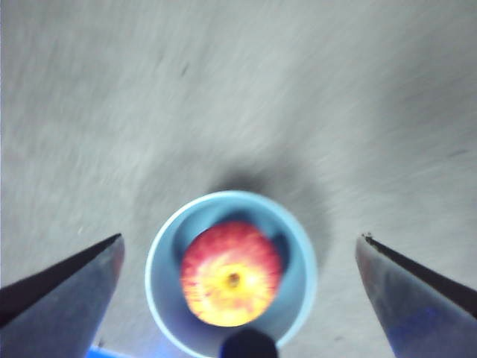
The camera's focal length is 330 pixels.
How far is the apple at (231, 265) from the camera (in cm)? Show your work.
True span ≈ 7.1 cm
Edge pixels: (231, 221), (231, 326)
Span in the image = 326 - 221 = 105 px
Depth = focal length * true span / span in the image = 330 * 7.1 / 105 = 22.3 cm
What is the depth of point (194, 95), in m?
0.303
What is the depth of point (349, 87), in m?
0.297
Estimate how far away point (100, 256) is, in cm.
10.6
